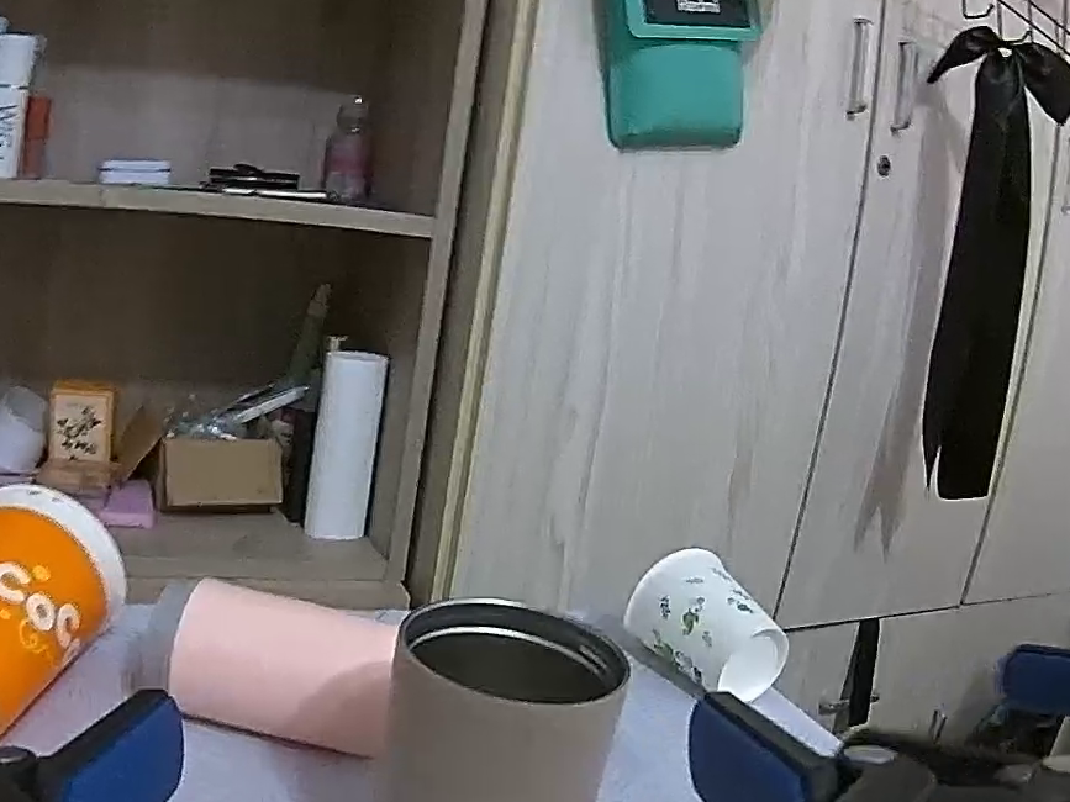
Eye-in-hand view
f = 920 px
the small white printed cup at x=692, y=615 physical width (mm): 60
the orange cup at x=27, y=581 to the wardrobe at x=685, y=348 straight line (mm): 619
